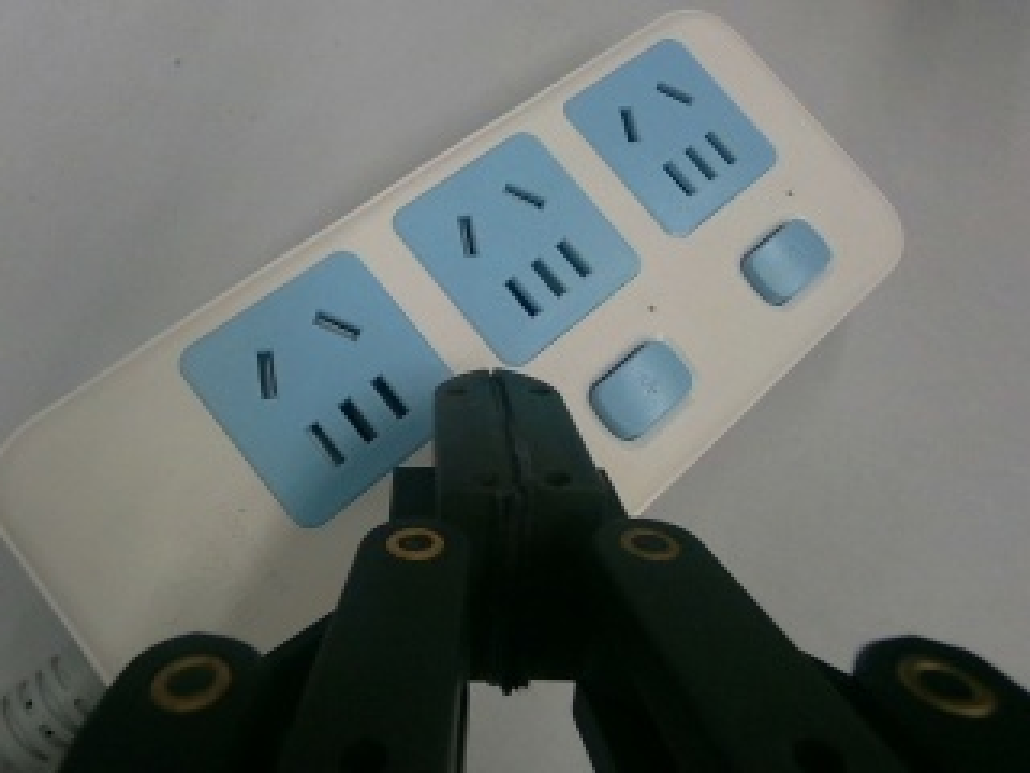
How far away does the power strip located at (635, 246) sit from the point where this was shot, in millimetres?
Roughly 128 millimetres.
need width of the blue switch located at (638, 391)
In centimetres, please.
Roughly 1.1 centimetres.
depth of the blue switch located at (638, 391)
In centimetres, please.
Roughly 12.0 centimetres.
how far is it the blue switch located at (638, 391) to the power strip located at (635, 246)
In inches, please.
Roughly 1.1 inches.
